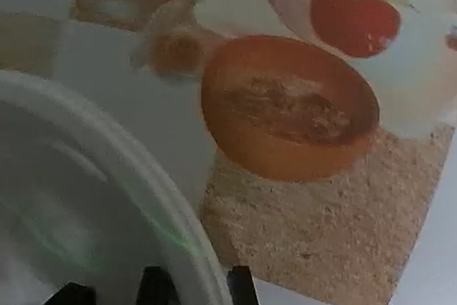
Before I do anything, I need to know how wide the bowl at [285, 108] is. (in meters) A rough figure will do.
0.05 meters

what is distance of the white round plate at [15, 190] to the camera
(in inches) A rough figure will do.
5 inches

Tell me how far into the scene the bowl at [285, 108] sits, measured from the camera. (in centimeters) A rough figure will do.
11 centimeters

